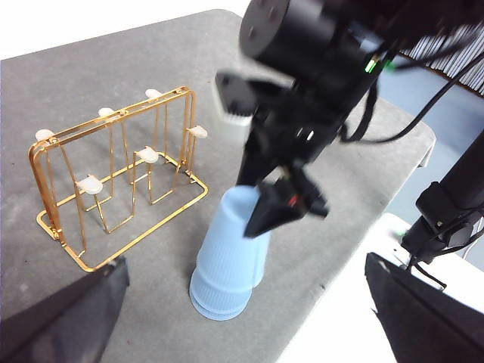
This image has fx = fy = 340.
the top cup measured width: 8cm
the cupholder z distance from camera: 58cm
depth reading for the top cup: 34cm
